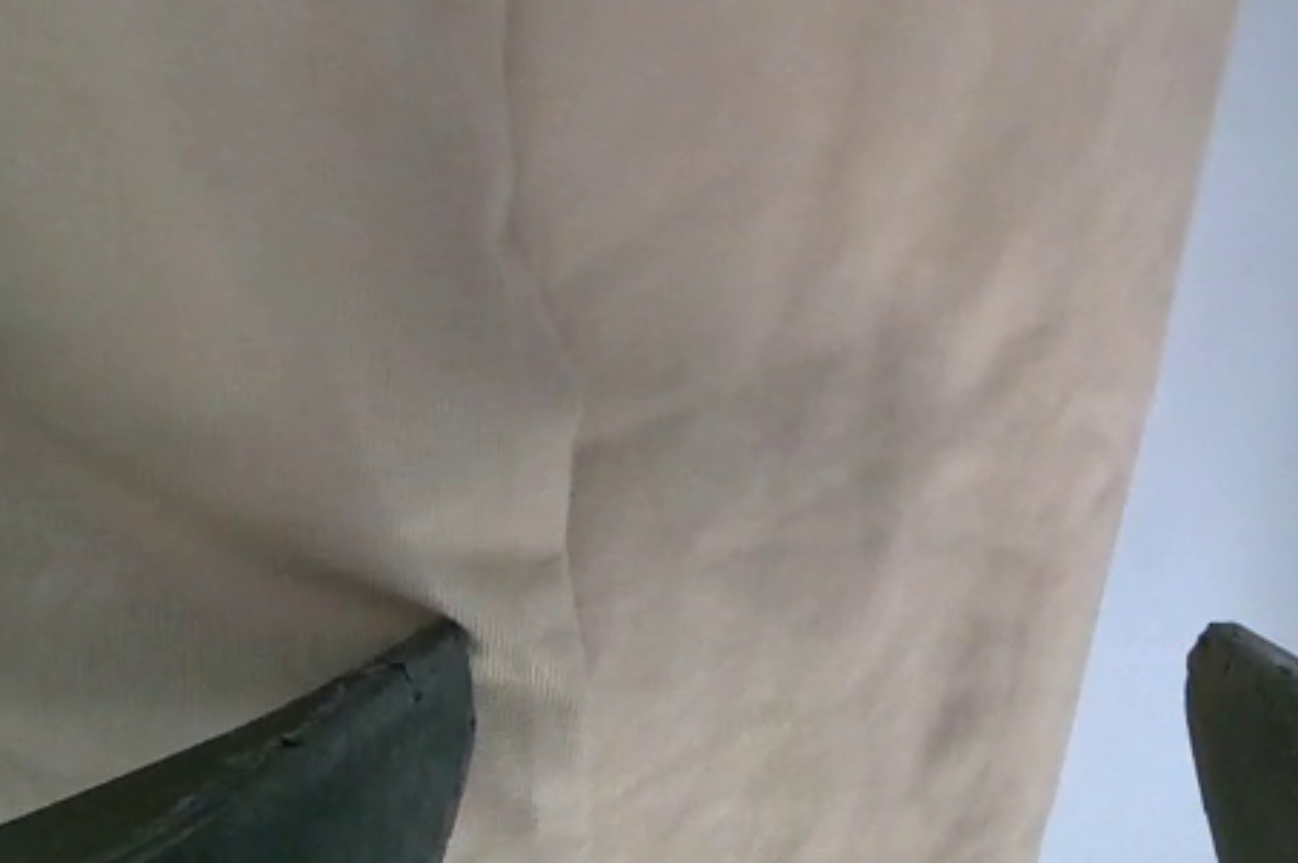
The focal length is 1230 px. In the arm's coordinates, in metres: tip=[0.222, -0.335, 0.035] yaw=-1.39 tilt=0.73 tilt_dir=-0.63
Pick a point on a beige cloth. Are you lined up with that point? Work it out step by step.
Beige cloth: at (333, 227)
Where the gripper would land if lowered vertically: (710, 577)
Offset right in the picture ≈ -0.042 m
Offset up in the picture ≈ 0.052 m
Picture right, in the arm's axes = (cos(yaw), sin(yaw)) = (cos(-1.39), sin(-1.39)) = (0.180, -0.984)
Picture up, in the arm's axes = (-sin(yaw), cos(yaw)) = (0.984, 0.180)
Move = offset right × picture right + offset up × picture up = -0.042 × (0.180, -0.984) + 0.052 × (0.984, 0.180) = (0.044, 0.051) m
Target = tip + move = (0.222, -0.335) + (0.044, 0.051) = (0.266, -0.284) m
Distance to move = √(0.044² + 0.051²) = 0.067 m
Lined up (within 0.02 m)? 0.067 ≥ 0.02, so no
